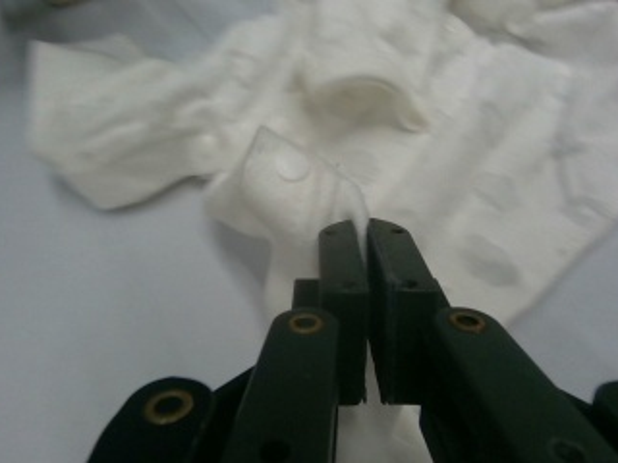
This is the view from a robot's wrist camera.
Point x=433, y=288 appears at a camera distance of 0.076 m.
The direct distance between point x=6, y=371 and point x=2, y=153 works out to 0.134 m.
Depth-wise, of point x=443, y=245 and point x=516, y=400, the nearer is point x=516, y=400.
